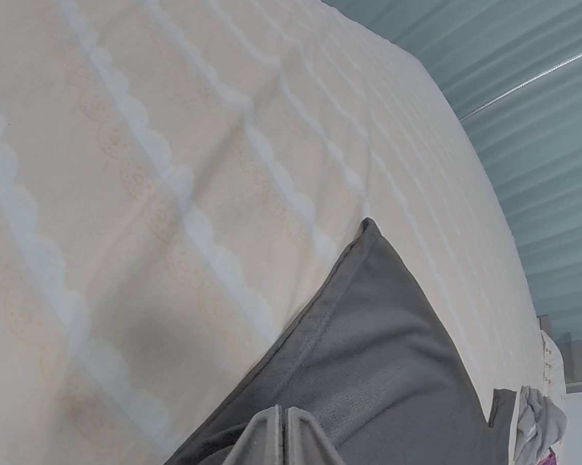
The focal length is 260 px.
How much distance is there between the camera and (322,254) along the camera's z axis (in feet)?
0.624

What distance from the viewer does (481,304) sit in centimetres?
38.8

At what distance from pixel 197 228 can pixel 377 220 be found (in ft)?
0.575

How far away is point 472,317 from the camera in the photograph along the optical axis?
344mm

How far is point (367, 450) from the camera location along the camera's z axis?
142 mm

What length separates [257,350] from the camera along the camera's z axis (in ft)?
0.439

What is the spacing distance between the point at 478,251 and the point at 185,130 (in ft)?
1.798

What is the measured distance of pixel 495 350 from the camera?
0.384 metres

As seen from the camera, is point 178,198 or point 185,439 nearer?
point 185,439

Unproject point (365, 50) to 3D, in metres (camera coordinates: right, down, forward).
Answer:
(0.159, -0.397, 0.513)

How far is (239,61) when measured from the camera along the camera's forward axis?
22.2cm

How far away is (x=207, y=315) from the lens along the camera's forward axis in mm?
125

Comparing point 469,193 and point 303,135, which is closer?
point 303,135

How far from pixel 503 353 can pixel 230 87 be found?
25.54 inches

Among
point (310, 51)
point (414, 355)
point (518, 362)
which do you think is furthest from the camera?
point (518, 362)

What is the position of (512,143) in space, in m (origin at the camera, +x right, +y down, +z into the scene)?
(1.133, -0.506, 1.120)

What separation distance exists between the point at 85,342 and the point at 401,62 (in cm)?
96.2

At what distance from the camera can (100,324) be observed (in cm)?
9.3

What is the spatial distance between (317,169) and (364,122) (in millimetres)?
148

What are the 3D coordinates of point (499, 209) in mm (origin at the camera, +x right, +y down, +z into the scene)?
(867, -130, 943)

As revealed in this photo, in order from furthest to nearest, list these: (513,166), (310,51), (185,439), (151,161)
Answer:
(513,166), (310,51), (151,161), (185,439)

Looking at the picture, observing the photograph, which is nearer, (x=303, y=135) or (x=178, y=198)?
(x=178, y=198)

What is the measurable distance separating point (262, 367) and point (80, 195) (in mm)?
128
